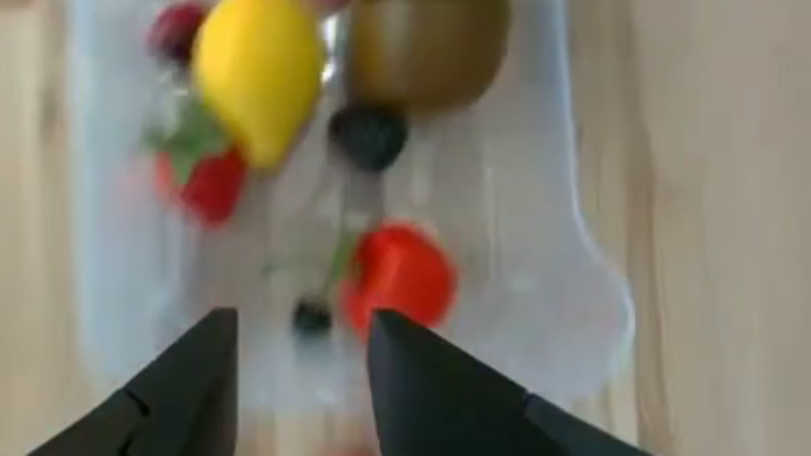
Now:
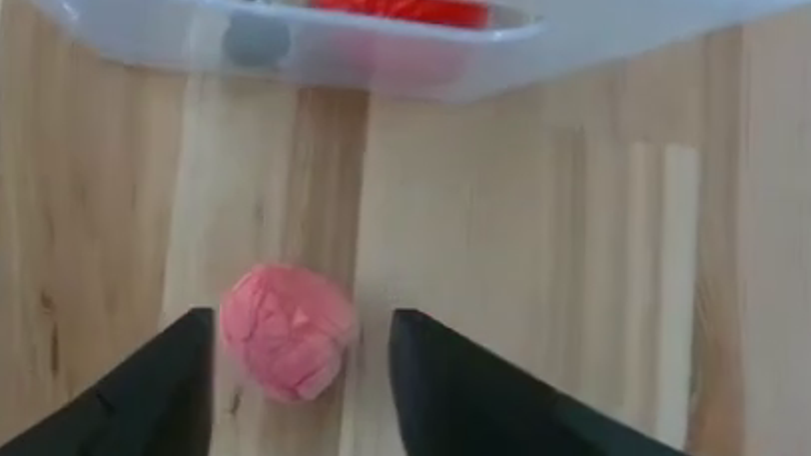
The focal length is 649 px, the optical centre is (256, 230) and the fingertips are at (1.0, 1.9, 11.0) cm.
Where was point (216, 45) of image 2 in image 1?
[289, 326]
